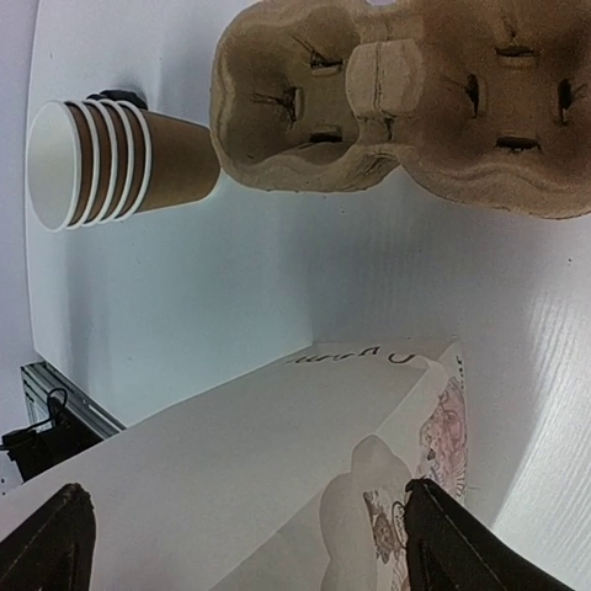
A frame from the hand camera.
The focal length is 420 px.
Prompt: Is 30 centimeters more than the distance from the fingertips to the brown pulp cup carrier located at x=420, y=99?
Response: Yes

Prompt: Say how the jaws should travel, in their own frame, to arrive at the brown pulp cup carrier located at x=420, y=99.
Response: 7.0 centimeters to the right, 9.3 centimeters up, 10.7 centimeters forward

